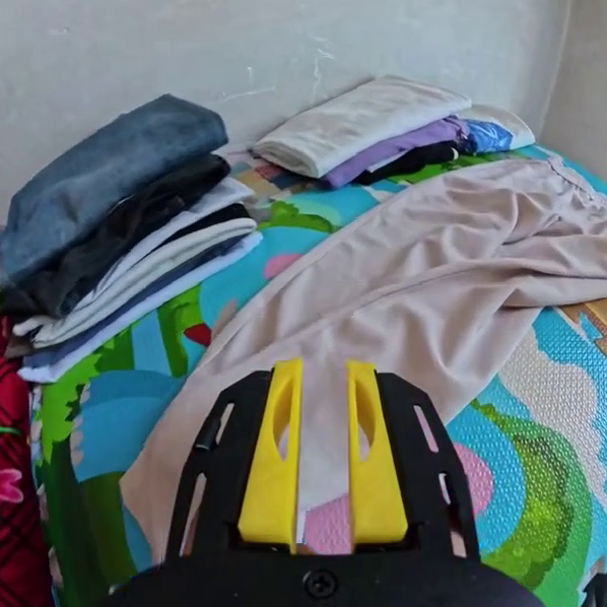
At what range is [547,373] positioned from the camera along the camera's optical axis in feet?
0.934

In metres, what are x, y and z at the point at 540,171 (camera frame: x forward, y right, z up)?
(0.669, 0.720, 0.460)

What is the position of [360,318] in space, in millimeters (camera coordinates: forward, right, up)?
(368, 74, -18)

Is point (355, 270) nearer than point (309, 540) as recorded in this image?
No

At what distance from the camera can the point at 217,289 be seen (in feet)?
1.498

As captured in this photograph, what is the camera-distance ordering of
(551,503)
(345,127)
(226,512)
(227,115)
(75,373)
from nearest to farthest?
(226,512) → (551,503) → (75,373) → (345,127) → (227,115)

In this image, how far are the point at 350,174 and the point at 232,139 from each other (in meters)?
0.434

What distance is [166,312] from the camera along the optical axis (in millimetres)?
442

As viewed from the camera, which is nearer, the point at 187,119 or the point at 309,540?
the point at 309,540

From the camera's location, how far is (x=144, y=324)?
43.2 centimetres

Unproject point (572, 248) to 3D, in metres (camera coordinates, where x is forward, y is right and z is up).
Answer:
(0.378, 0.483, 0.128)

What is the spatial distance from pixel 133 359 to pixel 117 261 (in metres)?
0.146

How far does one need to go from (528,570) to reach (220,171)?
0.656m

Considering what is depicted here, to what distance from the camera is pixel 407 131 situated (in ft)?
2.027

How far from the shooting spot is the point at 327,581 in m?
0.038

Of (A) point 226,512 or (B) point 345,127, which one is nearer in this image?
(A) point 226,512

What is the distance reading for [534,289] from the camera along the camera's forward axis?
360 millimetres

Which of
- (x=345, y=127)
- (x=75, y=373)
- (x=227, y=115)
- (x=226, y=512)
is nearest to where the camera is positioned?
(x=226, y=512)

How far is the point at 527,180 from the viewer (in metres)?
0.602

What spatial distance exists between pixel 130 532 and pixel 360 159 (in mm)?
758

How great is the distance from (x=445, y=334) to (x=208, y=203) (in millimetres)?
390

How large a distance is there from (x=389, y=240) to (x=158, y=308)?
40.4cm

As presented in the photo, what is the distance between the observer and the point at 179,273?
45.0 cm
